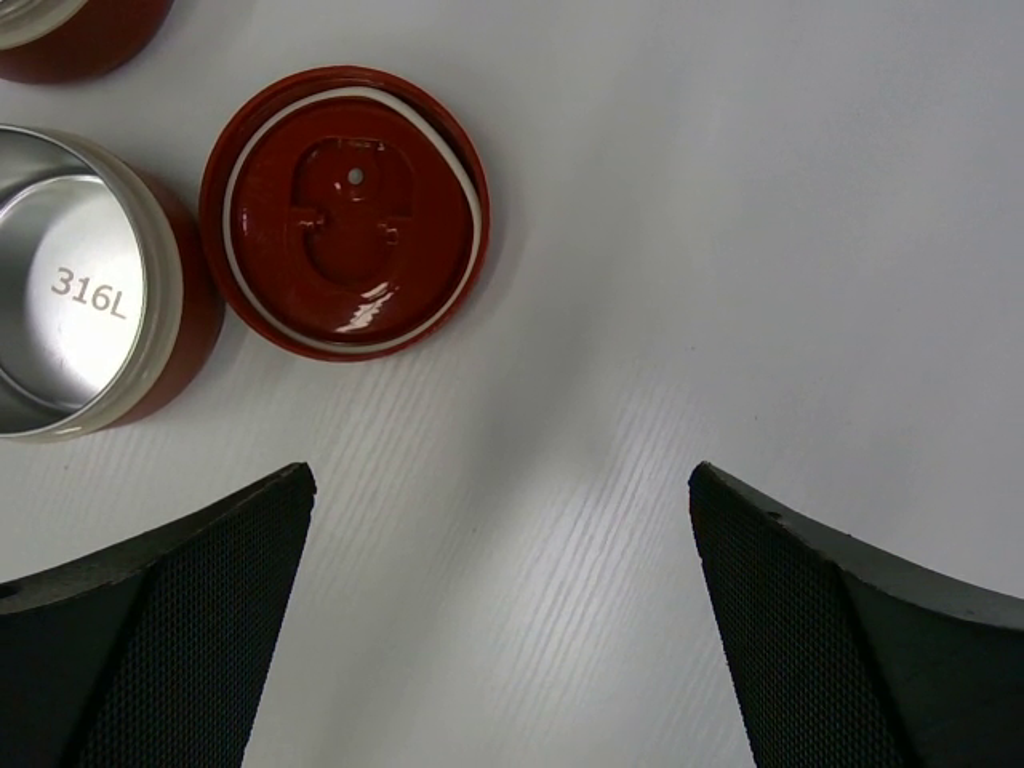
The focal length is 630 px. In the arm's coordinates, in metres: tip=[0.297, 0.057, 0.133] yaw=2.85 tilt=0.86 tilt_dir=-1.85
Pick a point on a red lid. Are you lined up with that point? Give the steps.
Red lid: at (346, 207)
Spot straight below the gripper: (504, 432)
Error right in the picture ~ -0.066 m
Error up in the picture ~ 0.093 m
Picture right, in the arm's axes = (cos(yaw), sin(yaw)) = (cos(2.85), sin(2.85)) = (-0.958, 0.287)
Picture up, in the arm's axes = (-sin(yaw), cos(yaw)) = (-0.287, -0.958)
Move = error right * picture right + error up * picture up = -0.066 * (-0.958, 0.287) + 0.093 * (-0.287, -0.958) = (0.037, -0.108) m
New position = tip + move = (0.297, 0.057) + (0.037, -0.108) = (0.334, -0.051) m
Length of the move = sqrt(0.037**2 + (-0.108)**2) = 0.114 m
Lined up (within 0.02 m)? 0.114 >= 0.02, so no
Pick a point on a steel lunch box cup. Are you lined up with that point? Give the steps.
Steel lunch box cup: at (112, 308)
Spot straight below the gripper: (504, 432)
Error right in the picture ~ -0.165 m
Error up in the picture ~ 0.052 m
Picture right, in the arm's axes = (cos(yaw), sin(yaw)) = (cos(2.85), sin(2.85)) = (-0.958, 0.287)
Picture up, in the arm's axes = (-sin(yaw), cos(yaw)) = (-0.287, -0.958)
Move = error right * picture right + error up * picture up = -0.165 * (-0.958, 0.287) + 0.052 * (-0.287, -0.958) = (0.143, -0.097) m
New position = tip + move = (0.297, 0.057) + (0.143, -0.097) = (0.440, -0.040) m
Length of the move = sqrt(0.143**2 + (-0.097)**2) = 0.173 m
Lined up (within 0.02 m)? 0.173 >= 0.02, so no
